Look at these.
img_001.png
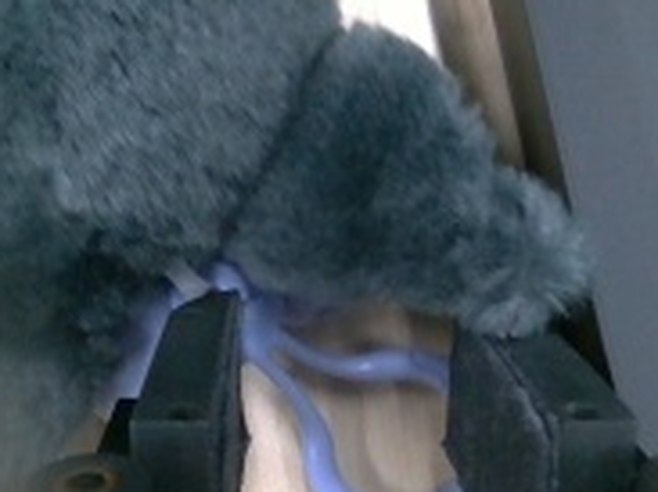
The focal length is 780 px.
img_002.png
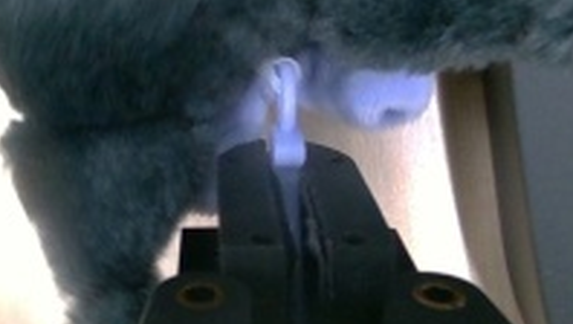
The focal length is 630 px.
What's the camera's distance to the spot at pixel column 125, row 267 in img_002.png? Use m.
Around 0.105 m.
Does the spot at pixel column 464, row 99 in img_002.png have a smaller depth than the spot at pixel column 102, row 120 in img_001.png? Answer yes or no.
No.
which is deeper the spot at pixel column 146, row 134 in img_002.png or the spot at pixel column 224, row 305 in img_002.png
The spot at pixel column 146, row 134 in img_002.png.
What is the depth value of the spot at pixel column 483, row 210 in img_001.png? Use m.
Around 0.091 m.
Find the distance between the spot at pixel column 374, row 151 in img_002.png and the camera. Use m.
Around 0.140 m.
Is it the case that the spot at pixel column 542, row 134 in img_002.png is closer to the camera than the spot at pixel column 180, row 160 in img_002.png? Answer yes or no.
No.
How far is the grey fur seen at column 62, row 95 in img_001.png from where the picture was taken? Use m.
Around 0.085 m.
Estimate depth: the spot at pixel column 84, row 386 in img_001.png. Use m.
Around 0.096 m.
